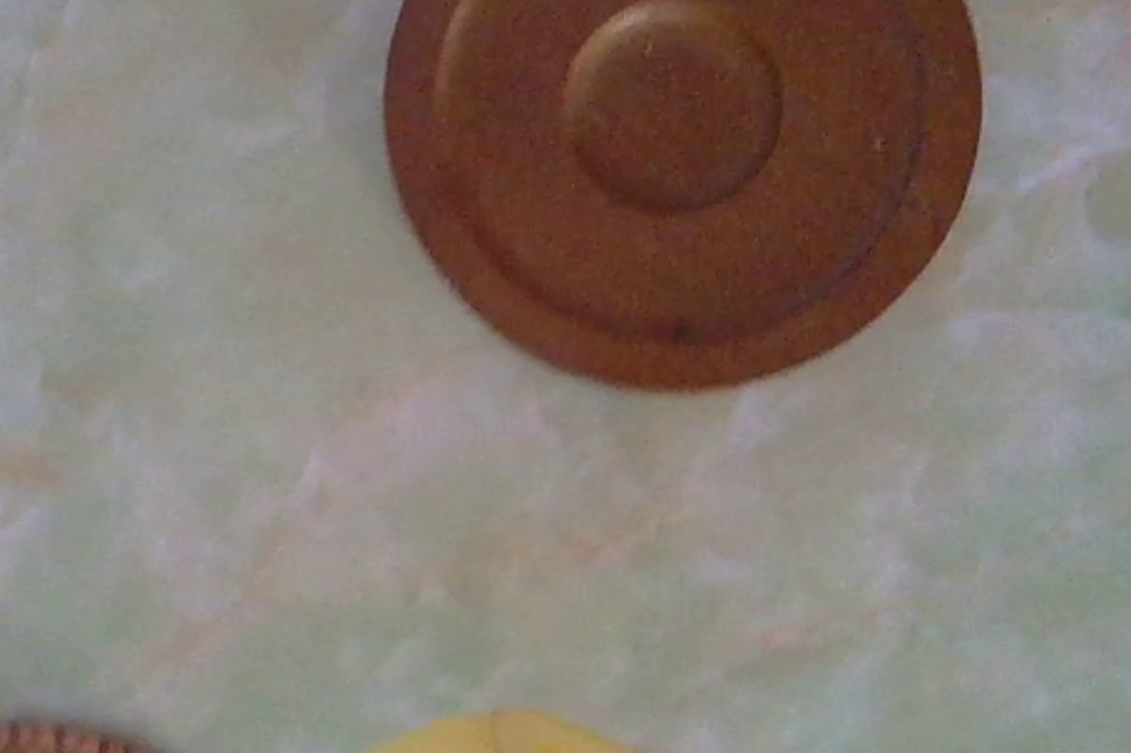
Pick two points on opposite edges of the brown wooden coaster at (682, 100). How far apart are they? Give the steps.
Physical span ≈ 10.8 cm
Opposite edges: (389, 117), (977, 86)
Span in the image = √((977 - 389)² + (117 - 86)²) = 589 px
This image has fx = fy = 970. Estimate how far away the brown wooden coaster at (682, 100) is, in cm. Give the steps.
Distance = focal length · physical span / span in the image = 970 · 10.8 / 589 = 17.8 cm
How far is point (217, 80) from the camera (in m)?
0.200
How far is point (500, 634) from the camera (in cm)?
18.8
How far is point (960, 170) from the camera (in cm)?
17.4
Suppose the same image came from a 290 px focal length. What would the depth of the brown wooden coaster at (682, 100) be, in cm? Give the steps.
Distance = focal length · physical span / span in the image = 290 · 10.8 / 589 = 5.3 cm
